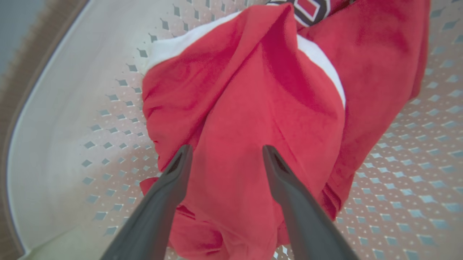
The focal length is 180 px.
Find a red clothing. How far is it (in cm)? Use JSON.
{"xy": [253, 108], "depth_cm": 12.0}
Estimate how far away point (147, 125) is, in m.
0.161
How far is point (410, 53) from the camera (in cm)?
10.4
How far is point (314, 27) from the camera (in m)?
0.137
